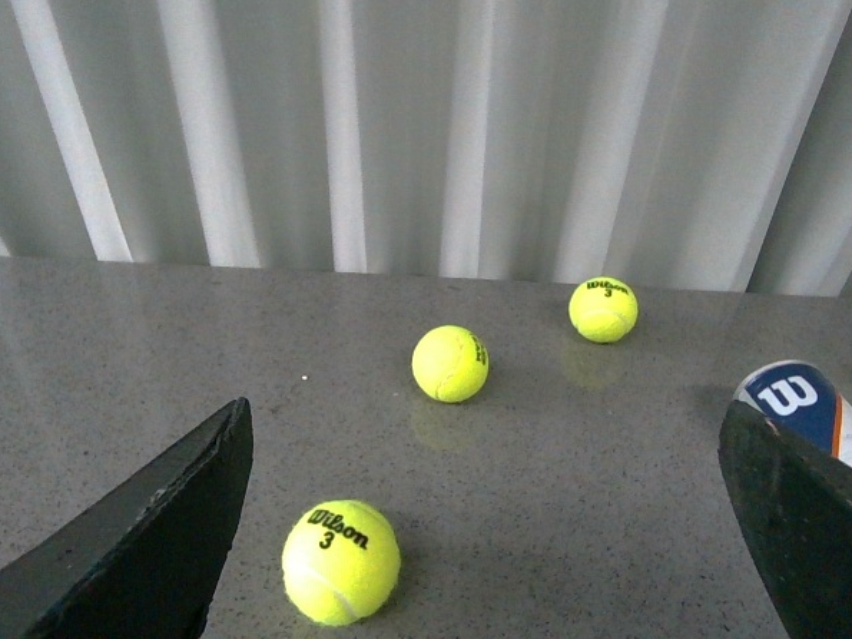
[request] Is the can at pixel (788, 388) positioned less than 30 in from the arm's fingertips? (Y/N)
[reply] Y
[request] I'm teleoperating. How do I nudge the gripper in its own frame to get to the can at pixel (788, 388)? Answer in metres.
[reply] Using the gripper's own axes, the move from the fingertips to the can at pixel (788, 388) is 0.235 m to the right, 0.173 m down and 0.226 m forward.
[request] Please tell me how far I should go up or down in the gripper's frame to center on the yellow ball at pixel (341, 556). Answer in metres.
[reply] The up/down move of the end effector in its own frame that lines it up with the yellow ball at pixel (341, 556) is 0.207 m down.
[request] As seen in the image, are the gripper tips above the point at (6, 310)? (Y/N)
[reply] N.
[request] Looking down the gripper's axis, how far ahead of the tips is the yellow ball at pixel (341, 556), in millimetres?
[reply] The fingertips would draw level with the yellow ball at pixel (341, 556) after a forward move of 124 mm.
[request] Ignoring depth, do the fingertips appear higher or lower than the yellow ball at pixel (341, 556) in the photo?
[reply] The fingertips are higher in the photo.
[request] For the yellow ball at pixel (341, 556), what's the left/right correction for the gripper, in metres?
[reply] Measured sideways from the fingers, the position of the yellow ball at pixel (341, 556) is 0.057 m to the left.
